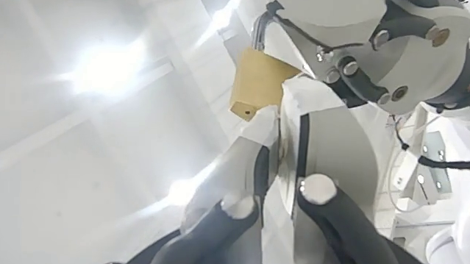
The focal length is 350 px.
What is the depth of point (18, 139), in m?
2.790
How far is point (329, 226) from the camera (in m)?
0.084
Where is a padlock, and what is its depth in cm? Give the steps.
Location: (262, 84)
Endpoints: (242, 119), (273, 57)
Apparent size = sqrt((273 - 242)^2 + (119 - 57)^2) = 69 px
Real size ≈ 3.4 cm
Depth = focal length * real size / apparent size = 350 * 3.4 / 69 = 17.2 cm
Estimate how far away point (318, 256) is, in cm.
8.8
